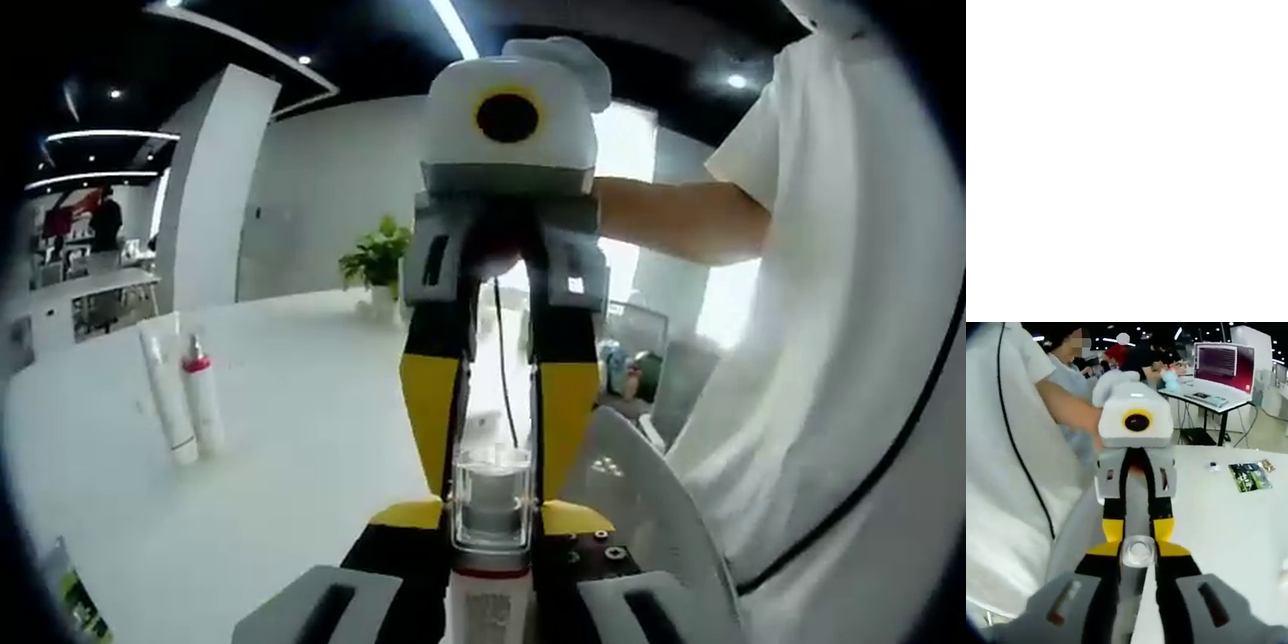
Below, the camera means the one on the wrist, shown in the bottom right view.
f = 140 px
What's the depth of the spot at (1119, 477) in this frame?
I'd say 150 millimeters.
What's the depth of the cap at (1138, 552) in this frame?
I'd say 111 millimeters.
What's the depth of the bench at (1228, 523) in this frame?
I'd say 276 millimeters.
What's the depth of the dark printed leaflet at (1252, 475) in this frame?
I'd say 330 millimeters.
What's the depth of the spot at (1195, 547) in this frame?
I'd say 269 millimeters.
